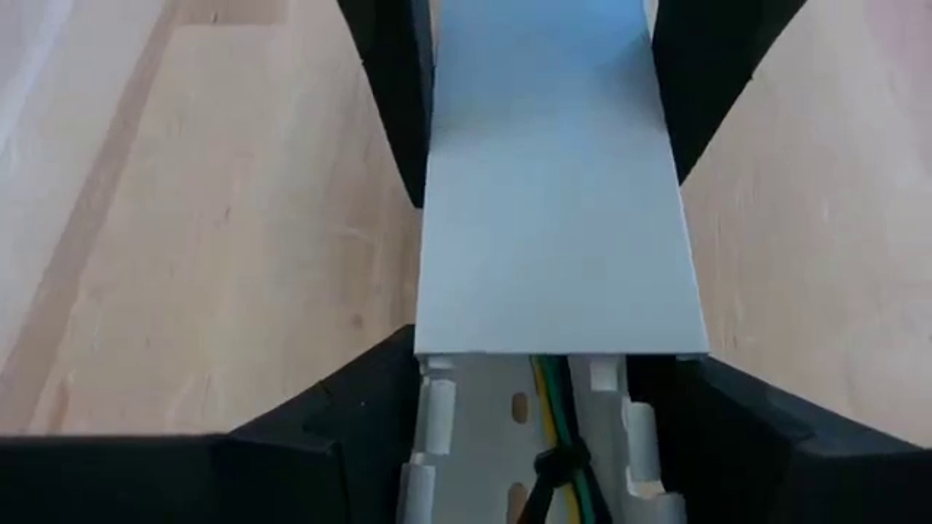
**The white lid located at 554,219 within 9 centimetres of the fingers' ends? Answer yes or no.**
yes

